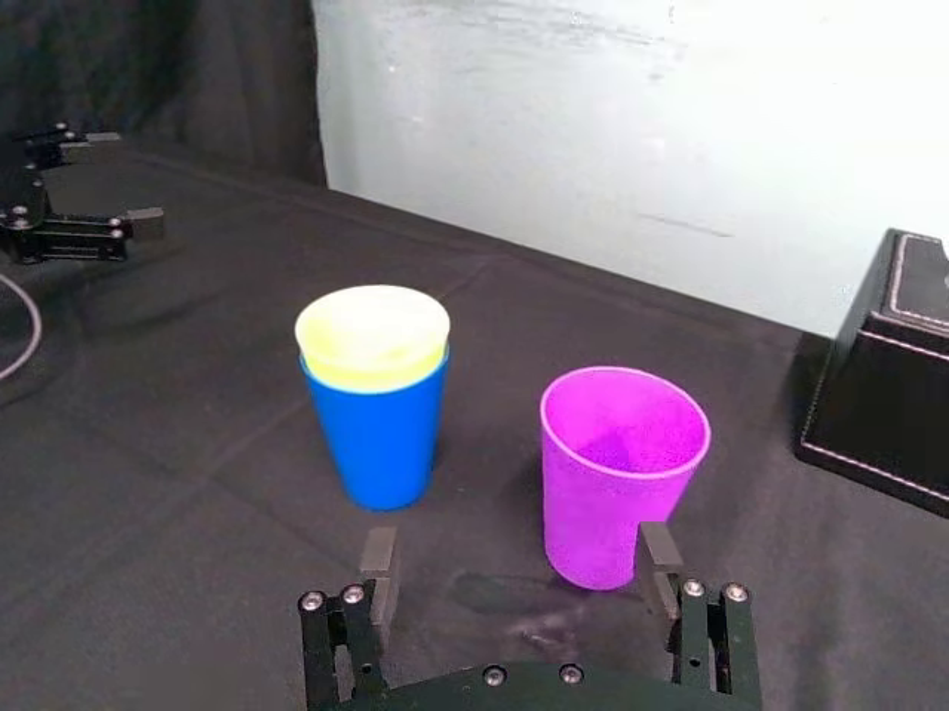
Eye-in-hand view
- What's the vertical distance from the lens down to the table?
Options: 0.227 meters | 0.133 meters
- 0.227 meters
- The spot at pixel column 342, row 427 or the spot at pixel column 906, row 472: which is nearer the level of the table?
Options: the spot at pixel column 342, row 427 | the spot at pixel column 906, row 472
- the spot at pixel column 906, row 472
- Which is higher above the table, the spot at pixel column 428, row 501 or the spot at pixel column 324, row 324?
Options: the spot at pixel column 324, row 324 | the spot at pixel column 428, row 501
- the spot at pixel column 324, row 324
